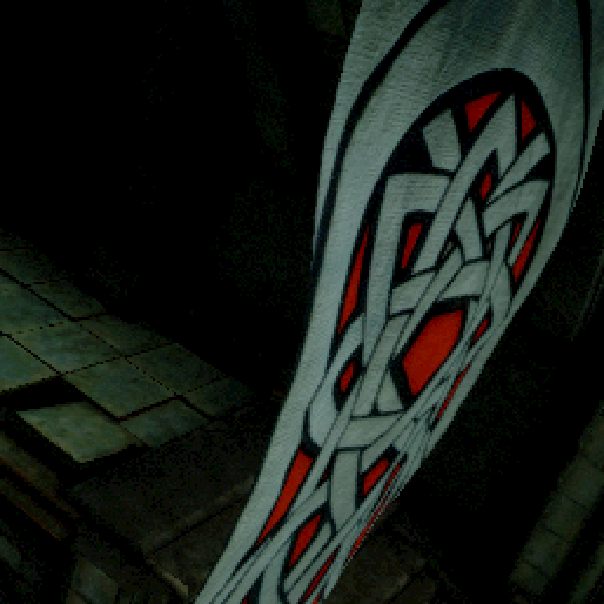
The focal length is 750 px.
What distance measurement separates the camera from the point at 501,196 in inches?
86.4

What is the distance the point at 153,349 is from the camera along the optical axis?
849 cm

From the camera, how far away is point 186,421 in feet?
24.5

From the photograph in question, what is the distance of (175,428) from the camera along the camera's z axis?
7321mm

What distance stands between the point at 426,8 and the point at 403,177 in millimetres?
388

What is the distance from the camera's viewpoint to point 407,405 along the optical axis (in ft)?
7.60

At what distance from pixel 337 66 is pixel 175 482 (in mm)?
3761

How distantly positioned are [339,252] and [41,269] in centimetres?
836

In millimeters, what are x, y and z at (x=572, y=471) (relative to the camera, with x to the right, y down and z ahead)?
(2386, 1482, 6296)

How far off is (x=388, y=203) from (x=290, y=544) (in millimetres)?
1107

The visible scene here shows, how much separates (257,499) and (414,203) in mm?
804

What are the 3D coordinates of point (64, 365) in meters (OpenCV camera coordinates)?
(-2.23, 0.62, 7.71)

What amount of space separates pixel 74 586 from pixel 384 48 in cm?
535

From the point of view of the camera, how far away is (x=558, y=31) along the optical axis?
6.79 ft

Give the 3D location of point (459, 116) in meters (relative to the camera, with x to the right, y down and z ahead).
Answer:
(0.40, -0.47, 1.85)

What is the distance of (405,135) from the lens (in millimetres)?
1711

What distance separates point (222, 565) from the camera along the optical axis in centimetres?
185

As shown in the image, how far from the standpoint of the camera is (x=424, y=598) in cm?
686
